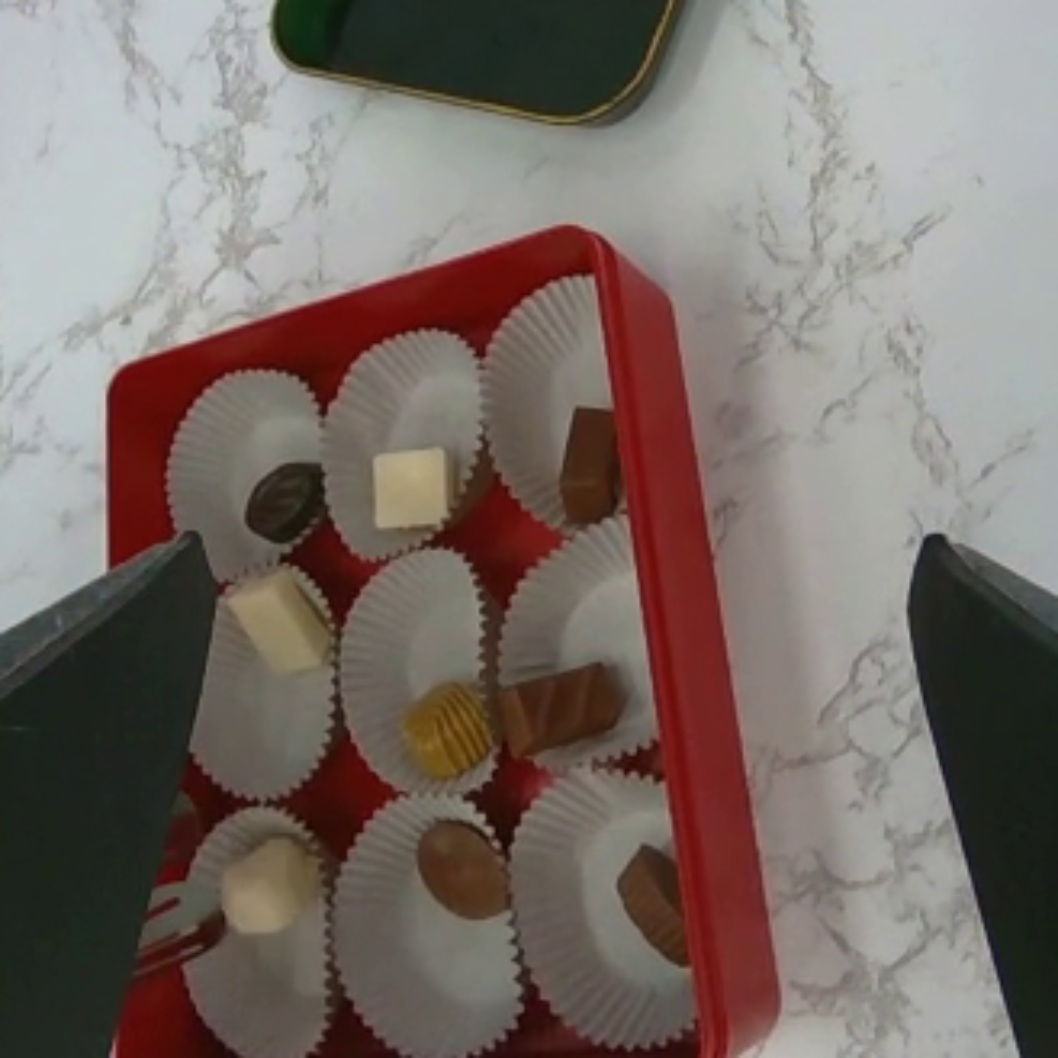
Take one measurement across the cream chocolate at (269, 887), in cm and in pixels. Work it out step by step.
Real size ≈ 2.9 cm
Edge pixels: (246, 853), (294, 925)
Apparent size = √((294 - 246)² + (925 - 853)²) = 87 px
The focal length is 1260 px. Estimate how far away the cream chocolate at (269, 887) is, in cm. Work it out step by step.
Depth = focal length · real size / apparent size = 1260 · 2.9 / 87 = 42.0 cm
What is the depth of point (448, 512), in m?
0.436
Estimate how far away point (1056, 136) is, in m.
0.401
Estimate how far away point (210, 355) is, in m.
0.461
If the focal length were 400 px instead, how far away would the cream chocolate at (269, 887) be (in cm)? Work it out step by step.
Depth = focal length · real size / apparent size = 400 · 2.9 / 87 = 13.3 cm
